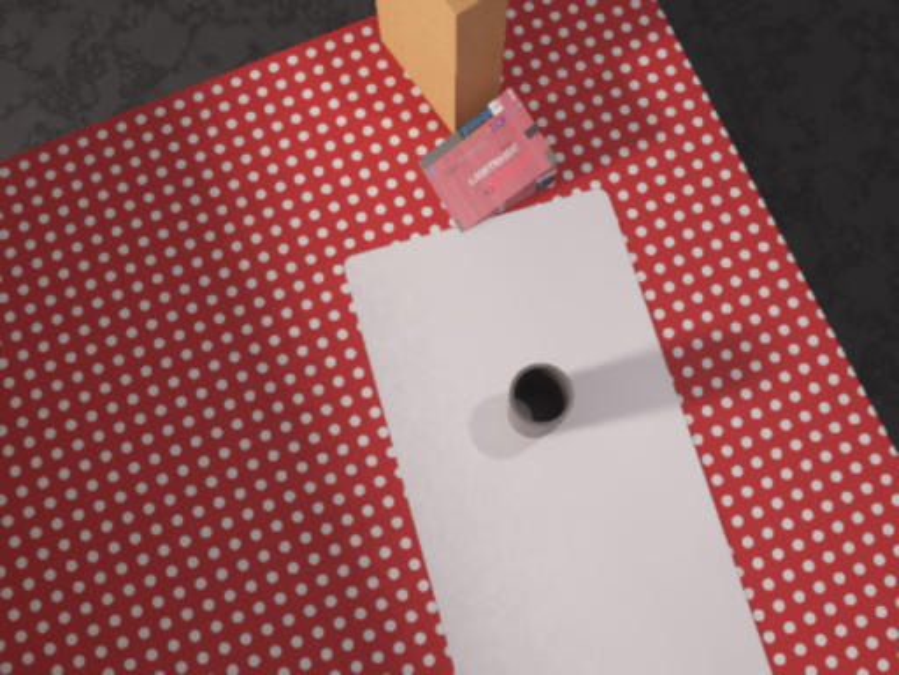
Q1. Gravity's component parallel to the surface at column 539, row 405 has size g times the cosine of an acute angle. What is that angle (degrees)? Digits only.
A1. 90

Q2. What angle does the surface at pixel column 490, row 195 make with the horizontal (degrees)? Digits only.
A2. 28

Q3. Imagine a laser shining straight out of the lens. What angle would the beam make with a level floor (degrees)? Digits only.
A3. 76

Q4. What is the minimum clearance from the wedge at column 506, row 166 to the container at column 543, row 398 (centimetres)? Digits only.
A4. 15.5

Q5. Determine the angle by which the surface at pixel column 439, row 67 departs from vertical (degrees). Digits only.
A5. 0

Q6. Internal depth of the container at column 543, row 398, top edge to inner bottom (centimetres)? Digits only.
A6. 7.7

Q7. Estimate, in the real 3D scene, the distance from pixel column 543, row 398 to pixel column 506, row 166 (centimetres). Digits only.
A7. 21.3

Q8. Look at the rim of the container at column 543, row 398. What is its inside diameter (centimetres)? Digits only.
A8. 4.6

